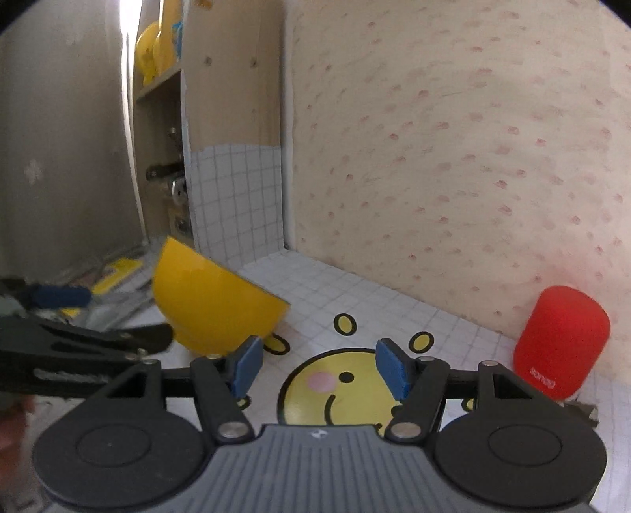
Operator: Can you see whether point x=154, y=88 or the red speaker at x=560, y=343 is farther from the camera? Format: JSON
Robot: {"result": "point x=154, y=88"}
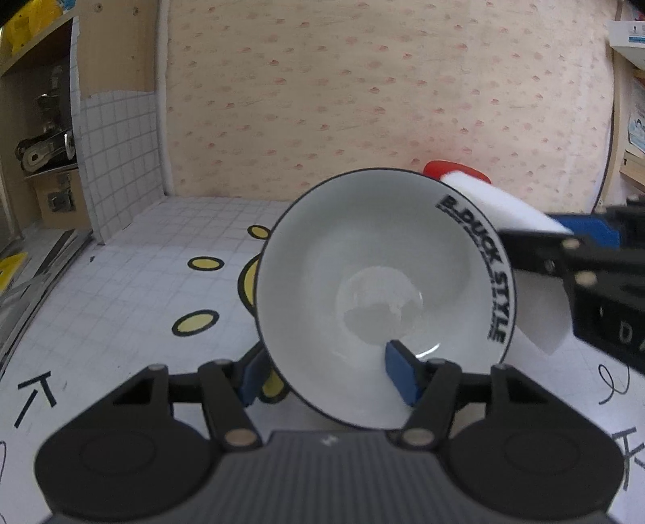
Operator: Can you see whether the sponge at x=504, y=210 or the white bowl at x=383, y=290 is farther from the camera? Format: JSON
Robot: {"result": "white bowl"}
